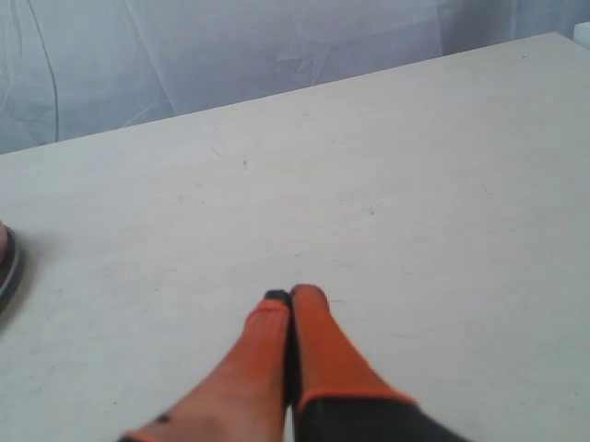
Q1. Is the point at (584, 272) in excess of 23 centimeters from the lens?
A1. yes

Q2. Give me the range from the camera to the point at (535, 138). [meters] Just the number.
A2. 0.447

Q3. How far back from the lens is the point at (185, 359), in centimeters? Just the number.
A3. 33.1

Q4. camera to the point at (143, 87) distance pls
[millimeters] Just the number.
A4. 812

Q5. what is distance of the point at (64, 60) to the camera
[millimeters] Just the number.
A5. 784

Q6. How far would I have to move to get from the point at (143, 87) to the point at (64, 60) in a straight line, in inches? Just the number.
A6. 5.3

